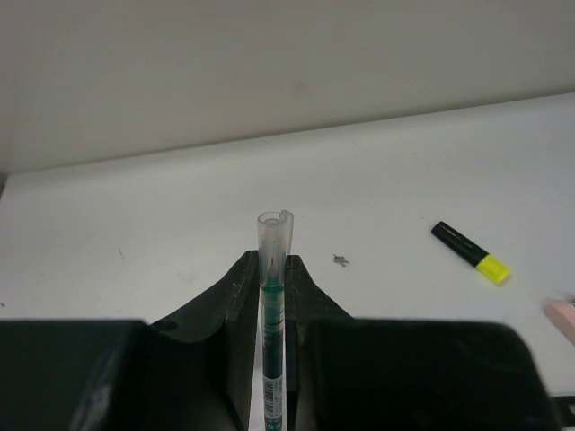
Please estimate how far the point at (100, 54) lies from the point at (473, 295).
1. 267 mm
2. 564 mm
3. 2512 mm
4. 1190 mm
2.
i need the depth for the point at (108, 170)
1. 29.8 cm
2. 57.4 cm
2.
